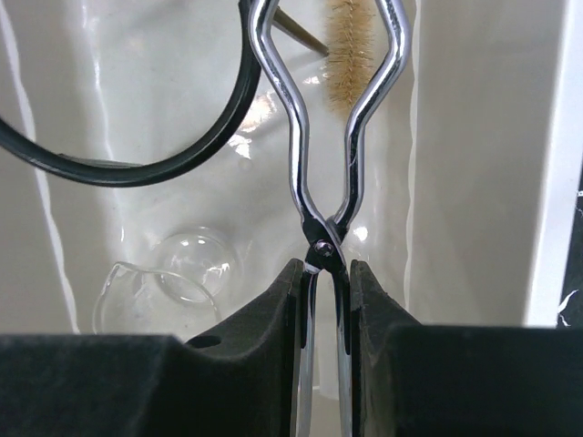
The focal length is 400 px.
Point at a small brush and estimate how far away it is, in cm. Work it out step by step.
Location: (350, 18)
Edges: (328, 58), (372, 58)
Size in the image = 372 - 328 = 44 px
Real size ≈ 2.4 cm
Depth = focal length × real size / size in the image = 400 × 2.4 / 44 = 21.8 cm
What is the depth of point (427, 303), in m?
0.195
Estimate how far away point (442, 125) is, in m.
0.169
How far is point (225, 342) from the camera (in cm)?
7.2
